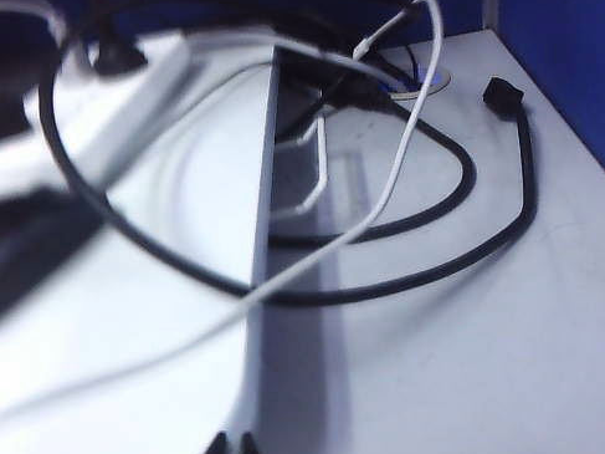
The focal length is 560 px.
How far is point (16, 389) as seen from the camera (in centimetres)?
21.6

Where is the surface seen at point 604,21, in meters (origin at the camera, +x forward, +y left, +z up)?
(0.322, -0.169, 0.115)

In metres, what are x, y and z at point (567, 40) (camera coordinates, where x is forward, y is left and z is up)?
(0.379, -0.174, 0.123)

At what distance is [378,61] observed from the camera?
48.2cm

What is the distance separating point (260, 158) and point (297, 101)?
0.186 meters

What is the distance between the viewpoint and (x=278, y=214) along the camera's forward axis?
35.0cm

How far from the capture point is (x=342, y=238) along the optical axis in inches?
12.53

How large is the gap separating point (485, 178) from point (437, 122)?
0.083 m

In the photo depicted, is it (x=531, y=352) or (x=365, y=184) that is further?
(x=365, y=184)

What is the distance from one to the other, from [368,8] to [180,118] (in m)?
0.254

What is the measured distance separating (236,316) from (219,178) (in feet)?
0.359

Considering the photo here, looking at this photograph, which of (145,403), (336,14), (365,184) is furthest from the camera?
(336,14)

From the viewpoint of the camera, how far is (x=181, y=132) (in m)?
0.362

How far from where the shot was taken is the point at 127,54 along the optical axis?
0.383 m

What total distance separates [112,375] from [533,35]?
395 millimetres

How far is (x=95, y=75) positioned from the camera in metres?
0.393

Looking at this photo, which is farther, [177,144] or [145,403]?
[177,144]

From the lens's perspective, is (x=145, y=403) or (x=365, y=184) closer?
(x=145, y=403)

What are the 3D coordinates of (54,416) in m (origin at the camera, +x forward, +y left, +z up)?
(0.202, 0.089, -0.068)

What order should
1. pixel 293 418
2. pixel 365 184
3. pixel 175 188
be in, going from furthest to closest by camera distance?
pixel 365 184
pixel 175 188
pixel 293 418

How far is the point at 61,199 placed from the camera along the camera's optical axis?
274 mm

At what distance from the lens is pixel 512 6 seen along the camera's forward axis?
485mm

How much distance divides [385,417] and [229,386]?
7.9 cm
